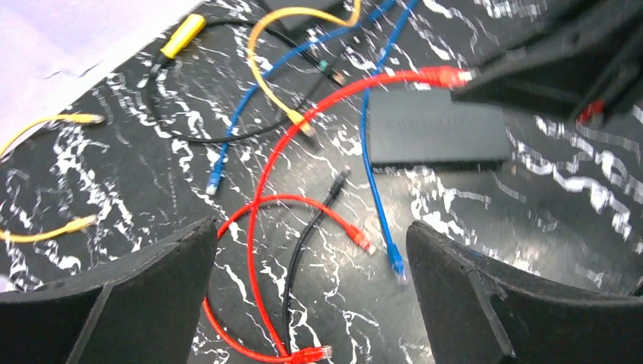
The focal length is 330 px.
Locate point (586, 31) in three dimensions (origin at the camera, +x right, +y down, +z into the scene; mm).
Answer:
(151, -86, 181)

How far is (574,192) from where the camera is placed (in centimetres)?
37.3

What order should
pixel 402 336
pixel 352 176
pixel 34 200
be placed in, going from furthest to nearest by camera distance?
pixel 34 200
pixel 352 176
pixel 402 336

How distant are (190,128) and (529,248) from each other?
18.25 inches

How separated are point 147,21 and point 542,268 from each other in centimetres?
66.7

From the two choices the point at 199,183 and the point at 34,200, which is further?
the point at 34,200

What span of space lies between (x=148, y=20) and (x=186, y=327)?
0.582 metres

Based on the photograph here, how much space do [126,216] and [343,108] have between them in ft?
1.103

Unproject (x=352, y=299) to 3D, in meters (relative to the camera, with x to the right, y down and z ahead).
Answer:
(0.043, 0.130, 0.374)

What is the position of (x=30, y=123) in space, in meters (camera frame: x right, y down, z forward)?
(-0.454, -0.097, 0.516)

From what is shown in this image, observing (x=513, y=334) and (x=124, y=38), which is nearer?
(x=513, y=334)

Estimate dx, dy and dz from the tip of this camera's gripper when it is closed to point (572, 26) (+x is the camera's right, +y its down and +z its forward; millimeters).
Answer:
(161, -116, 50)

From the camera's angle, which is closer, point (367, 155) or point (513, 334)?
point (513, 334)

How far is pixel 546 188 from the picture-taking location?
37.9cm

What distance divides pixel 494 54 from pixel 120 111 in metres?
0.514

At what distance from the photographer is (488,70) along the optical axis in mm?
226

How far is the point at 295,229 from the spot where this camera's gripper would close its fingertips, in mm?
264

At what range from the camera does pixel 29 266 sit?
0.450m

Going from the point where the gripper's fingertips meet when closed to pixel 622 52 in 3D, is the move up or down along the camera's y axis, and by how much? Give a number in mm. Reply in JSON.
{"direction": "up", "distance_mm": 91}

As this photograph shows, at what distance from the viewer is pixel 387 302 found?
14.47 inches

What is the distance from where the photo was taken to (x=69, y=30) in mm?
485

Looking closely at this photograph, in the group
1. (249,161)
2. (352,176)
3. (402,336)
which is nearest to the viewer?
(402,336)

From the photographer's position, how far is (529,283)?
0.251ft

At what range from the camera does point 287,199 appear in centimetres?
42.3

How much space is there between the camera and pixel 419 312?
36.0 cm

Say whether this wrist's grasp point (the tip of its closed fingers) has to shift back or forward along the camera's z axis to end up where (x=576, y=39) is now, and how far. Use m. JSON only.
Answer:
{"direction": "forward", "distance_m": 0.037}

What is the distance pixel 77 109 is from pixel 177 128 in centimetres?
18.9
